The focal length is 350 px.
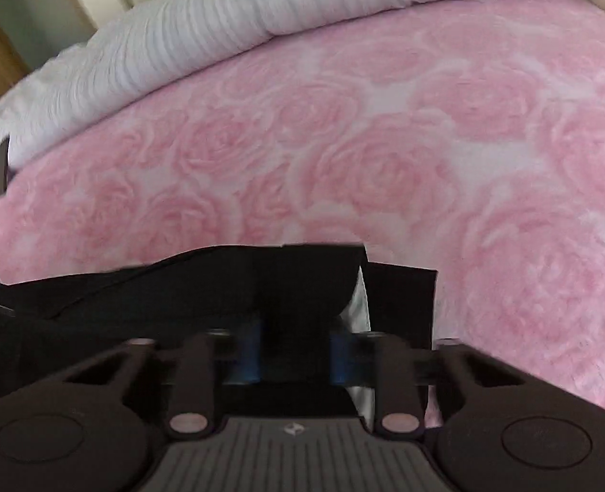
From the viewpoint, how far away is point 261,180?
11.52 inches

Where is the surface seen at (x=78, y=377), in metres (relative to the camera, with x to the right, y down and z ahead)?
(-0.053, 0.032, 0.069)

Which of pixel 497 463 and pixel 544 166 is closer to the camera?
pixel 497 463

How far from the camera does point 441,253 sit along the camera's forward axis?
0.20 meters

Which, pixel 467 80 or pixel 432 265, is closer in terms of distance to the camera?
pixel 432 265

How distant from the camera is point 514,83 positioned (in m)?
0.27

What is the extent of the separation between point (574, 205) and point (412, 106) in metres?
0.17

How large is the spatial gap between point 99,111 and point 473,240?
2.203ft

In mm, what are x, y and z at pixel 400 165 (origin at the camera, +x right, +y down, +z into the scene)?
(71, -58, 252)

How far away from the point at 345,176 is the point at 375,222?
53 mm

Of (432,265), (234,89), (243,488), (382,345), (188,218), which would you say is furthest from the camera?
(234,89)

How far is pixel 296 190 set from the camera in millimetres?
270

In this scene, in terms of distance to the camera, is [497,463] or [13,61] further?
[13,61]

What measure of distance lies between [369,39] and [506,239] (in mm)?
342

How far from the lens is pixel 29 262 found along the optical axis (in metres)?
0.37

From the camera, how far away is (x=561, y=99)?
0.23 meters

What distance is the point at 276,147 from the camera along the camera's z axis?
31.6 centimetres

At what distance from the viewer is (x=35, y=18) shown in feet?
7.63

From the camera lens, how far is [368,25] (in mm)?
438

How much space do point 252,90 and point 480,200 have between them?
1.032 feet

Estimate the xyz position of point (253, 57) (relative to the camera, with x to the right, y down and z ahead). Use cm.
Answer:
(-7.3, -28.5, 48.8)

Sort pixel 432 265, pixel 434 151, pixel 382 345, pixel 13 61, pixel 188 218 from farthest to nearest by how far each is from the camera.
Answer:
pixel 13 61 → pixel 188 218 → pixel 434 151 → pixel 432 265 → pixel 382 345

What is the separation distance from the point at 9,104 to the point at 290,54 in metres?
0.84
